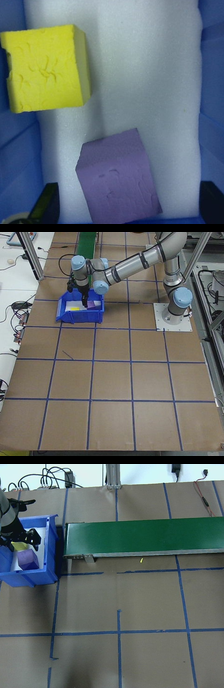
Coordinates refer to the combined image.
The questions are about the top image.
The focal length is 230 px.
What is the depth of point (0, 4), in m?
0.17
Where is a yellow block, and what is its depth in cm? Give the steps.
Pixel: (44, 67)
Opposite edges: (41, 28), (50, 109)
Apparent size = √((50 - 41)² + (109 - 28)²) = 81 px
True size ≈ 5.7 cm
Depth = focal length × true size / apparent size = 230 × 5.7 / 81 = 16.2 cm
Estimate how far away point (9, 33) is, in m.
0.16
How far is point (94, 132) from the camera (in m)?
0.23
